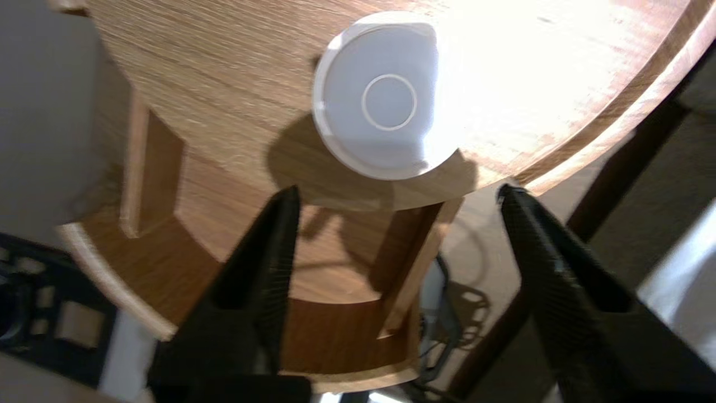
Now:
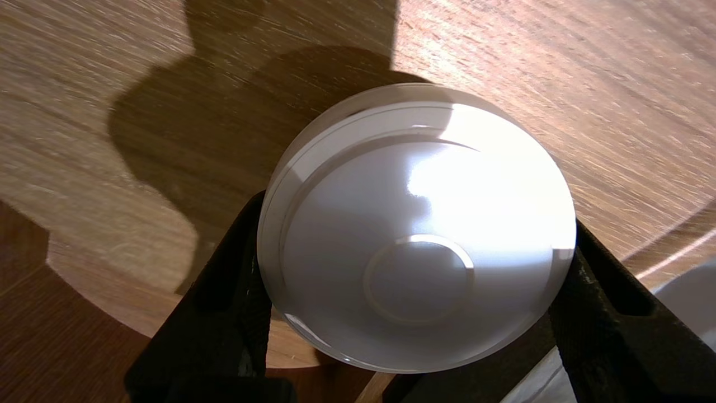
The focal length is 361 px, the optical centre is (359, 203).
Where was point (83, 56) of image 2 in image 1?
[219, 39]
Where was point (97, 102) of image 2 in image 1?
[226, 64]
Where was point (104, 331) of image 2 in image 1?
[210, 270]
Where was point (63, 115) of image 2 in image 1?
[207, 74]
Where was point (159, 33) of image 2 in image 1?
[257, 21]
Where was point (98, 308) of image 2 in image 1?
[205, 255]
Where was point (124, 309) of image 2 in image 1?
[223, 255]
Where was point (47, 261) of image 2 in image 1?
[173, 218]
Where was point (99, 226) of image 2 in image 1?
[222, 142]
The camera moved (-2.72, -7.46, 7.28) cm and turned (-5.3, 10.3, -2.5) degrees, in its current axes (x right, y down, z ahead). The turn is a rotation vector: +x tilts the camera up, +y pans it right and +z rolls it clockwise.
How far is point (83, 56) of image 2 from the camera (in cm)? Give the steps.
Match in image 1: (219, 39)
Lens distortion: small
With the camera's turn undone = (219, 39) rotated by (5.3, -10.3, 2.5) degrees = (137, -30)
Disparity in y = -30 - 56 = -86 px
Pixels from centre = -30 - 203 = -233 px
Depth = (focal length · move down - pixels from centre · move ahead) / disparity = (361 · (-7.46) - (-233) · 7.28) / (-86) = (-2693.06 - (-1696.24)) / (-86) = -996.82 / (-86) = 11.6 cm
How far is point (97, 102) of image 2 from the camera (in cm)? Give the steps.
Match in image 1: (226, 64)
Lens distortion: small
With the camera's turn undone = (226, 64) rotated by (5.3, -10.3, 2.5) degrees = (146, 1)
Disparity in y = 1 - 102 = -101 px
Pixels from centre = 1 - 203 = -202 px
Depth = (focal length · move down - pixels from centre · move ahead) / disparity = (361 · (-7.46) - (-202) · 7.28) / (-101) = (-2693.06 - (-1470.56)) / (-101) = -1222.5 / (-101) = 12.1 cm
